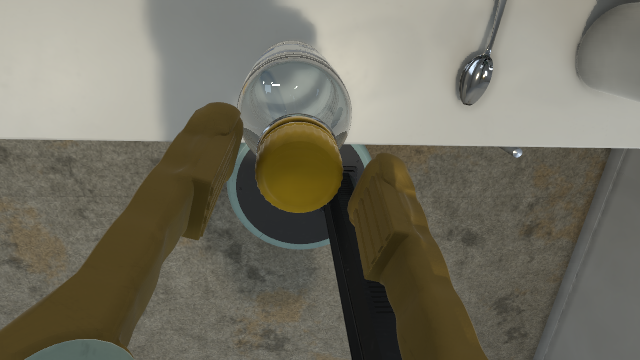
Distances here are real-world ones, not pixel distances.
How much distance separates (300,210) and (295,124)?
0.03 metres

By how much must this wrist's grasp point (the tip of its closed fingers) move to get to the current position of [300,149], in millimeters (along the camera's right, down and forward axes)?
(1, -5, -10)

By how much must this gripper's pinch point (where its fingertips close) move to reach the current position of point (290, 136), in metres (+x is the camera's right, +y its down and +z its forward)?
(-0.002, -0.009, -0.012)

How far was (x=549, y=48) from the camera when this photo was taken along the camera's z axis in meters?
0.34

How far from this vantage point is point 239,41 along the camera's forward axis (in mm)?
313

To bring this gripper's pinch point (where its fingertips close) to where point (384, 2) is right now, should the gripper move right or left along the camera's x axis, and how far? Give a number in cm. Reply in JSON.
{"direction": "right", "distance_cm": 6.1}

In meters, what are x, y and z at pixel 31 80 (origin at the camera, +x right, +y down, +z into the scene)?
(-0.242, -0.083, 0.313)

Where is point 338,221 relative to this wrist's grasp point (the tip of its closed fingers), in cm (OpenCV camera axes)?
(4.7, 9.4, 66.3)

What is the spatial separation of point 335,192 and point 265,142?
0.03m

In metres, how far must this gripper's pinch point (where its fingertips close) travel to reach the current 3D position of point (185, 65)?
0.23

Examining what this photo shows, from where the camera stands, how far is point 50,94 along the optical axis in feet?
1.04

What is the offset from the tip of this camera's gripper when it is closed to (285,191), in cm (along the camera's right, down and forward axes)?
(-0.5, 0.9, -0.4)

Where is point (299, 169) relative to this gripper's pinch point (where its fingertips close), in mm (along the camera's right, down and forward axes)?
(0, 1, -7)

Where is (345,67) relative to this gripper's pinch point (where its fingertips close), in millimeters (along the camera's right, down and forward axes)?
(30, -94, 193)

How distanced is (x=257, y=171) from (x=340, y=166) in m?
0.03

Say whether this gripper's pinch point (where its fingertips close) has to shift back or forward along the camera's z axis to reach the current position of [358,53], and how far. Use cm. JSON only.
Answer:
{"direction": "forward", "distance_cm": 18.9}

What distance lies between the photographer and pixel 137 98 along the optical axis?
0.33 metres

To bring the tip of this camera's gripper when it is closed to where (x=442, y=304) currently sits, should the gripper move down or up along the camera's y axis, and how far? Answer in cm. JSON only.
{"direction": "down", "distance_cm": 3.5}

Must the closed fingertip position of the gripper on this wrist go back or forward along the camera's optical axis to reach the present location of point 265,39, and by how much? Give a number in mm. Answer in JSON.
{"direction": "forward", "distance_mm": 179}

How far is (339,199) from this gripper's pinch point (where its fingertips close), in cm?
74.1
